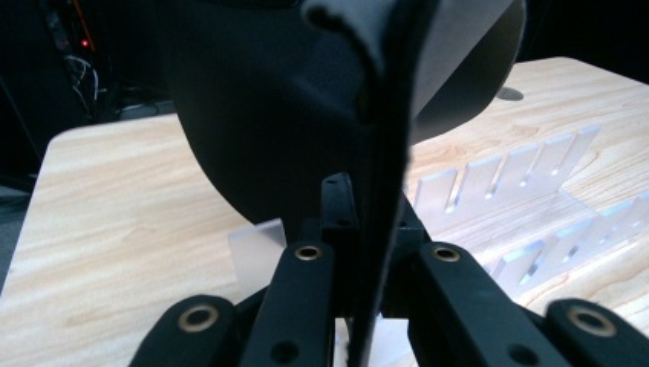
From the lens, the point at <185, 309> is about 6 centimeters away.
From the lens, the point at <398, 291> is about 8 centimeters away.
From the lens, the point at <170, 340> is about 5 centimeters away.
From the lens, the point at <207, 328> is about 6 centimeters away.
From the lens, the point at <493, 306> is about 6 centimeters away.
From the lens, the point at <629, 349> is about 5 centimeters away.
